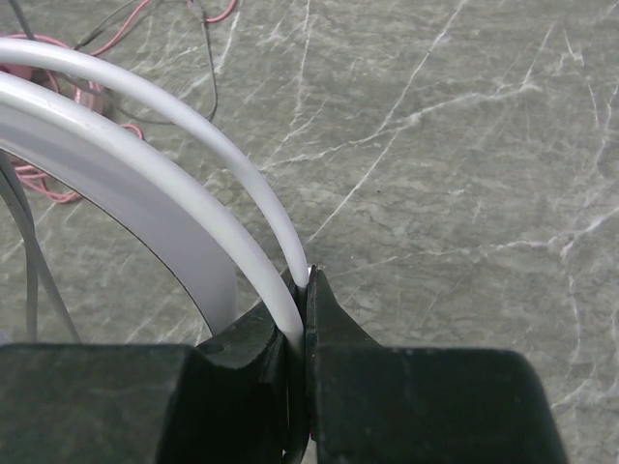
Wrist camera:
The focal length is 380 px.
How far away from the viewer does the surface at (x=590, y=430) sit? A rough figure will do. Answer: The camera is 34 cm from the surface at (x=590, y=430).
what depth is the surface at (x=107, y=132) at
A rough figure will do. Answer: Looks like 7 cm.
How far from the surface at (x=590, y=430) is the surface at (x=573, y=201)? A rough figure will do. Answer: Roughly 22 cm in a straight line.
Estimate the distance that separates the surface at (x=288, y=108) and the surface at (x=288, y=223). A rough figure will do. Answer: 39 cm or so.
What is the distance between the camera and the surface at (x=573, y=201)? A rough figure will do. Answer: Somewhere near 40 cm.
